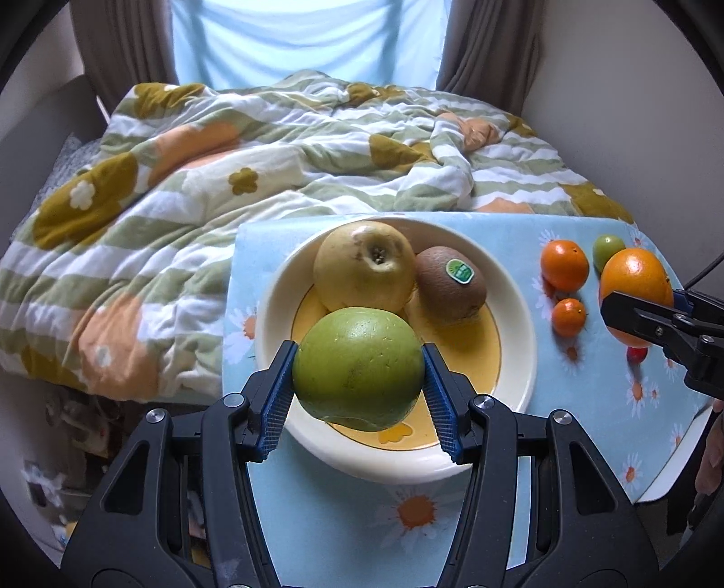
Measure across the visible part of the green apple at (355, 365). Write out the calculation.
True size ~ 4.8 cm
Endpoints: (297, 350), (422, 384)
Size in pixels = sqrt((422 - 297)**2 + (384 - 350)**2) = 130 px
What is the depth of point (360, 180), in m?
0.602
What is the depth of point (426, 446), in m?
0.155
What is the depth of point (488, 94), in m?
1.106
